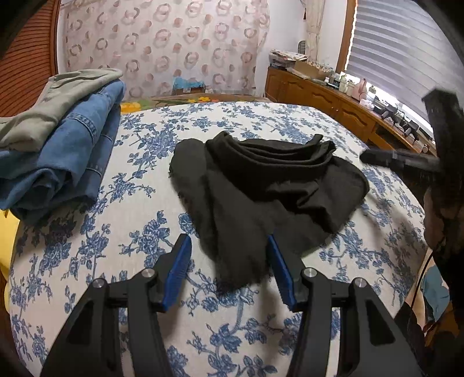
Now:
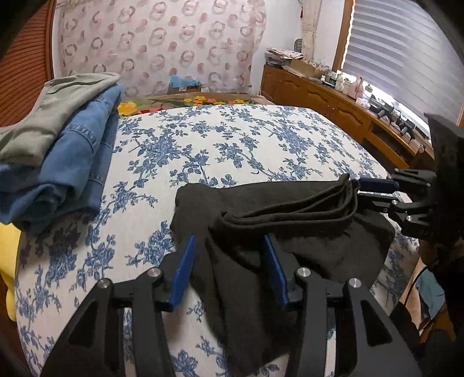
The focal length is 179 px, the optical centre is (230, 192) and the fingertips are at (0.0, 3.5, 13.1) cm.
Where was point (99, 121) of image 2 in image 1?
[100, 113]
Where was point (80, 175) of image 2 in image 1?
[78, 162]
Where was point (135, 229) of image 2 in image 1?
[131, 218]
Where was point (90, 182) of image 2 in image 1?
[89, 171]
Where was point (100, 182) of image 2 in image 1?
[98, 172]
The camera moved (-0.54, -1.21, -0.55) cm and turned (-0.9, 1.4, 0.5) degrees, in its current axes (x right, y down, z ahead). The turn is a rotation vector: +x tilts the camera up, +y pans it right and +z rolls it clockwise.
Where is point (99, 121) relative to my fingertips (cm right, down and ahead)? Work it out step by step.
In image 1: (100, 113)
Lens distortion: too large to triangulate
Depth: about 14.6 cm
Right of the camera: about -14.4 cm
Down from the camera: about -7.8 cm
From the fingertips = (right, down, depth) - fingertips = (-14.4, -7.8, 14.6) - (0.0, 3.5, 13.1) = (-14.4, -11.3, 1.5) cm
If I closed now, would that point be between the fingertips? no
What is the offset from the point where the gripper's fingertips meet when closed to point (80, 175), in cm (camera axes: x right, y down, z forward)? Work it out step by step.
In image 1: (78, 162)
Lens distortion: too large to triangulate
Depth: about 11.3 cm
Right of the camera: about -13.0 cm
Down from the camera: about -1.5 cm
From the fingertips = (right, down, depth) - fingertips = (-13.0, -1.5, 11.3) - (0.0, 3.5, 13.1) = (-13.0, -5.0, -1.8) cm
If I closed now, would that point be between the fingertips? no
